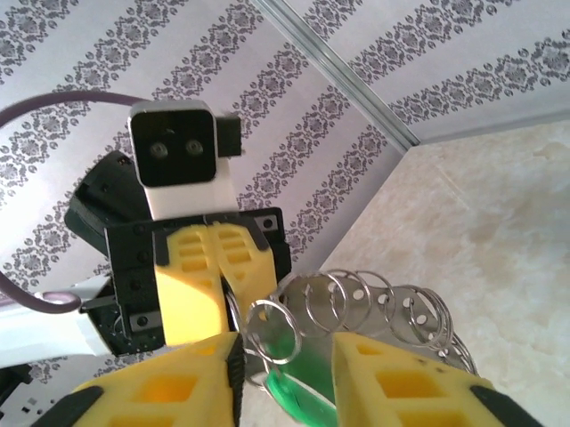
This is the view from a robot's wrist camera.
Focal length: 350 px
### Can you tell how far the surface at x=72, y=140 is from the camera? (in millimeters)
Somewhere near 683 mm.

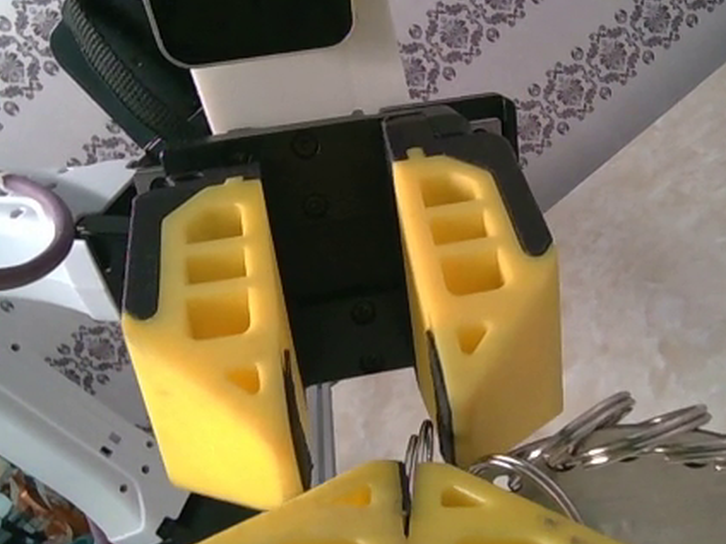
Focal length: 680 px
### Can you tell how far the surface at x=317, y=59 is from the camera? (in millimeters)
Somewhere near 161 mm.

